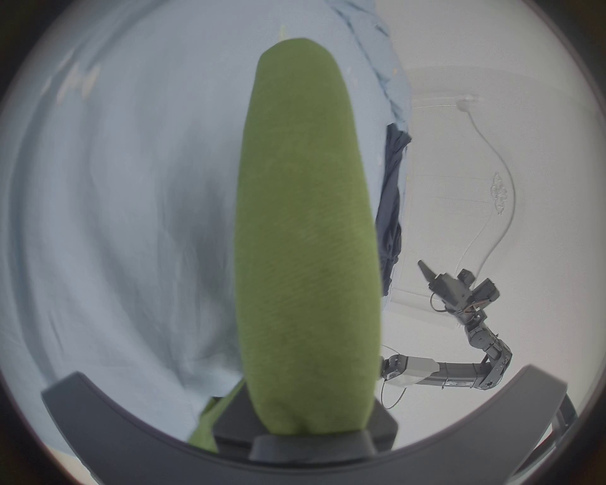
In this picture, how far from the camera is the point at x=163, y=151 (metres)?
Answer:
0.078 m or so.
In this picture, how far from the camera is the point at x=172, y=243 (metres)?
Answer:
0.096 m or so.
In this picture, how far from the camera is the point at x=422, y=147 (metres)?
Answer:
0.774 m or so.
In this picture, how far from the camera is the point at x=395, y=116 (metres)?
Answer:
0.561 m or so.
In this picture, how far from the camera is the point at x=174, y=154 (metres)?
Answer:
0.085 m or so.
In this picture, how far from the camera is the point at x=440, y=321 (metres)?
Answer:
0.649 m or so.
